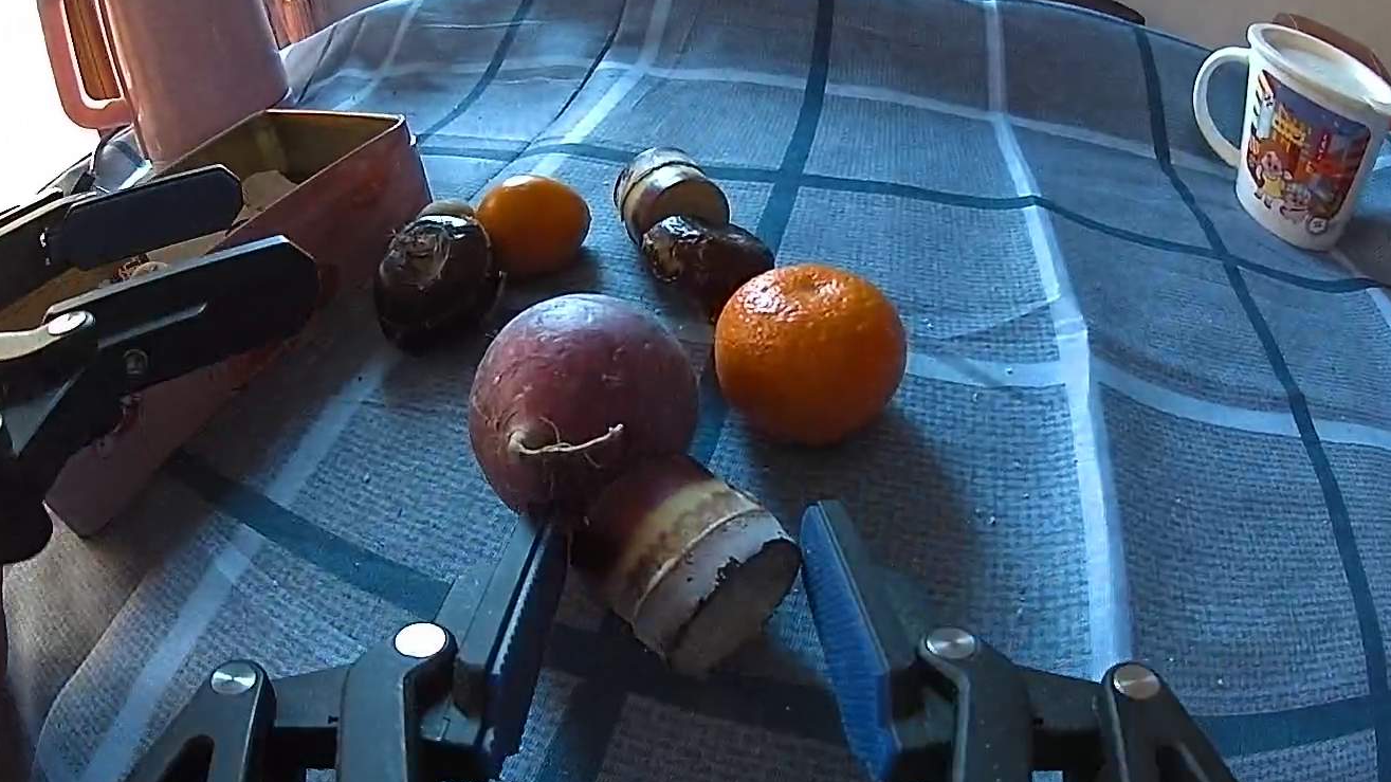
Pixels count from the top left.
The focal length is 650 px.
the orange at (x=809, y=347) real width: 1.8 inches
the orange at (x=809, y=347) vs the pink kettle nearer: the orange
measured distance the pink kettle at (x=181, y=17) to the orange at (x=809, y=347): 19.5 inches
